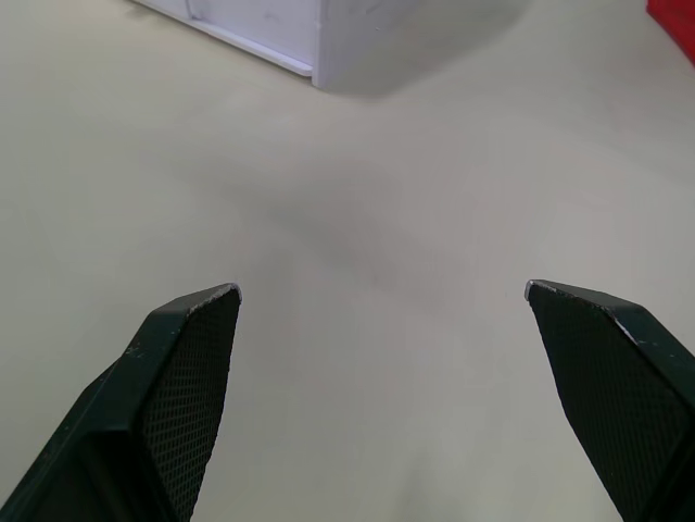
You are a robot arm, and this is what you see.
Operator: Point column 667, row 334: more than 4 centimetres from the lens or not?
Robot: Yep.
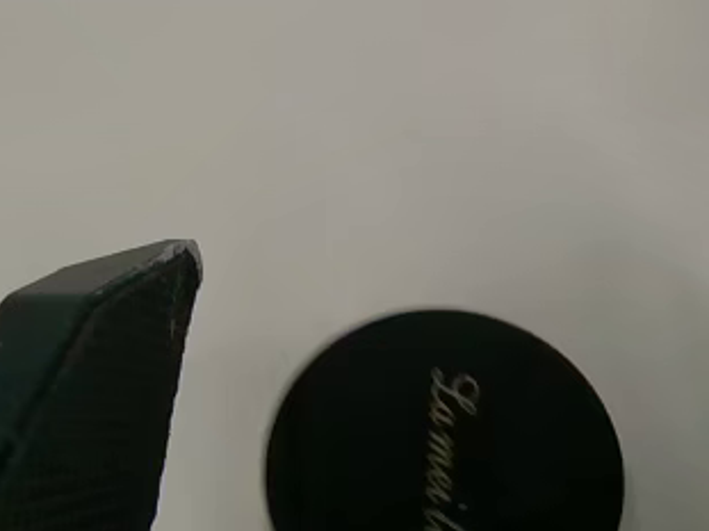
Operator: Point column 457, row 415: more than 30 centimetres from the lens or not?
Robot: Nope.
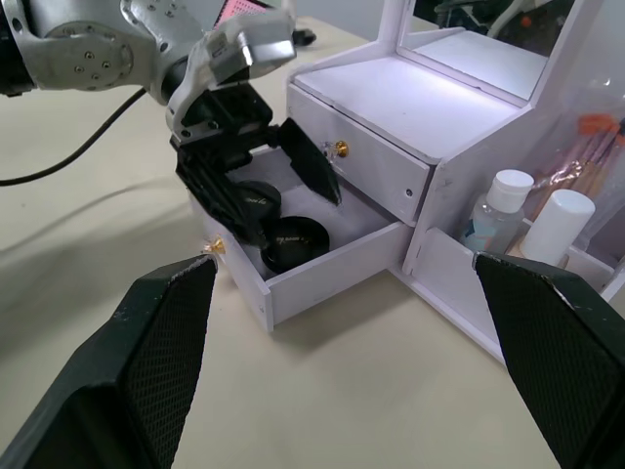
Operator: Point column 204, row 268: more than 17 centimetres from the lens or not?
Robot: Nope.
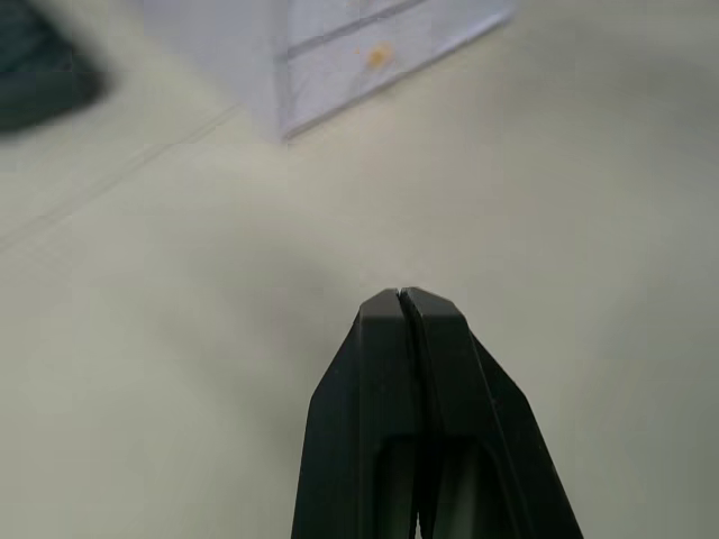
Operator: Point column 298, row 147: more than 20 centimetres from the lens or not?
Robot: Yep.
